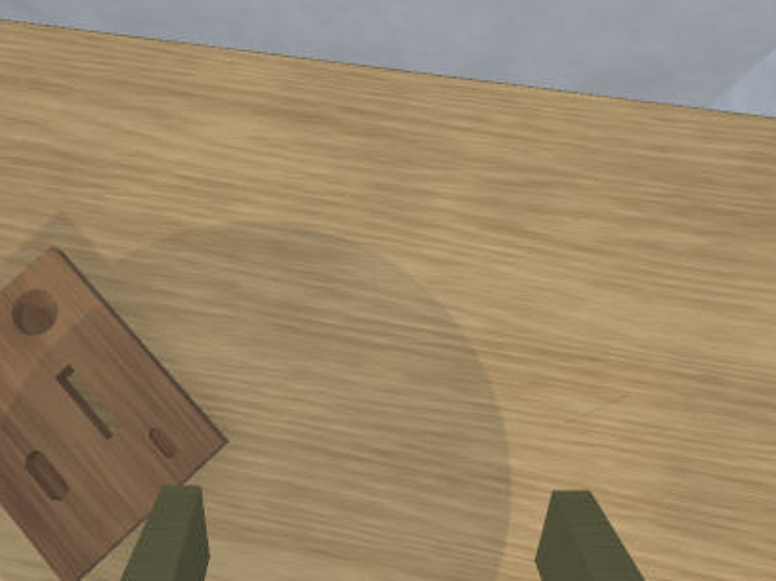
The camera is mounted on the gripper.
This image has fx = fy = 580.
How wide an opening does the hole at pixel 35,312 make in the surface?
2.1 centimetres

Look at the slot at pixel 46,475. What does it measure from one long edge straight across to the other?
0.9 centimetres

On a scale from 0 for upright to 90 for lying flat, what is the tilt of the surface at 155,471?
90°

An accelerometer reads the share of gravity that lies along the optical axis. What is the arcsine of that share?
78°

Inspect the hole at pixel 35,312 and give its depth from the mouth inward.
0.7 centimetres

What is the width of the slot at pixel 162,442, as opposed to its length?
0.6 centimetres

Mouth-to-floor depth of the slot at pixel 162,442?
0.5 centimetres

